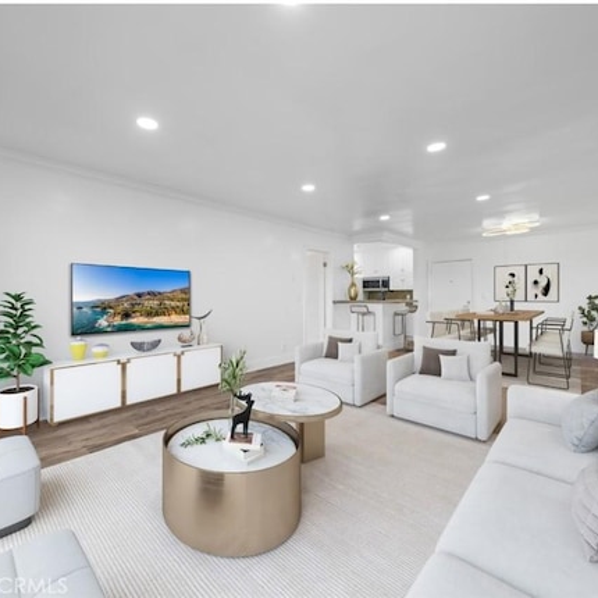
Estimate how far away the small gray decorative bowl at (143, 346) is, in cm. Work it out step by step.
Edges: (130, 344), (161, 342)
True size ≈ 38.1 cm
Apparent size = sqrt((161 - 130)^2 + (344 - 342)^2) = 31 px
Focal length ≈ 350 px
Distance = focal length * true size / apparent size = 350 * 38.1 / 31 = 430.2 cm
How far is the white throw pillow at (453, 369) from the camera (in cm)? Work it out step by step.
Edges: (440, 368), (469, 368)
True size ≈ 28.2 cm
Apparent size = 469 - 440 = 29 px
Distance = focal length * true size / apparent size = 350 * 28.2 / 29 = 340.3 cm
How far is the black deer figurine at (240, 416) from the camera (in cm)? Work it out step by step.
Edges: (244, 393), (240, 439)
True size ≈ 26.9 cm
Apparent size = sqrt((244 - 240)^2 + (439 - 393)^2) = 46 px
Distance = focal length * true size / apparent size = 350 * 26.9 / 46 = 204.7 cm
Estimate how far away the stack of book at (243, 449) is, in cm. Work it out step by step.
Edges: (222, 447), (263, 447)
True size ≈ 22.6 cm
Apparent size = 263 - 222 = 41 px
Distance = focal length * true size / apparent size = 350 * 22.6 / 41 = 192.9 cm
